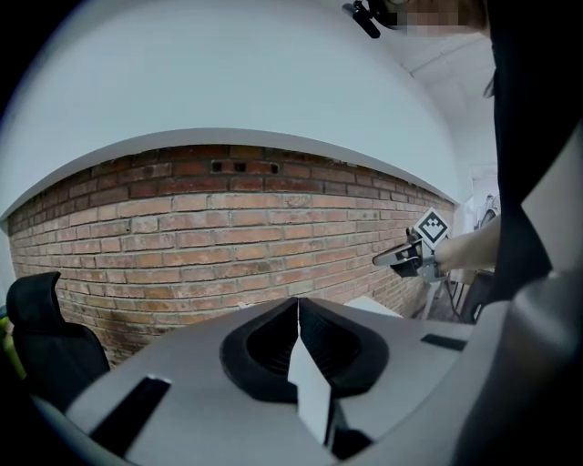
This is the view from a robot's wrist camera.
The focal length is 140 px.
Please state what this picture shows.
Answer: The picture is a fisheye view past a black gripper over a pale surface, with a brick wall behind it and a person's arm reaching in at the right.
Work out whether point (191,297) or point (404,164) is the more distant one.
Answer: point (404,164)
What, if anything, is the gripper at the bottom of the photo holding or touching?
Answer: The gripper appears to have a flat, pointed white piece between or just beneath its black jaws.
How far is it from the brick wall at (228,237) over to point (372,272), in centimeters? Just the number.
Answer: 76.3
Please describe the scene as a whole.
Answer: A black gripper is seen over a pale surface in an indoor space, with a brick wall below a plain white upper section in the background. A black chair stands at the left, while a person in dark clothing is partly visible at the right. Near that person's extended hand are a gripper-like device and a square black-and-white marker.
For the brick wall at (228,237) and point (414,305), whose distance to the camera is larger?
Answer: point (414,305)
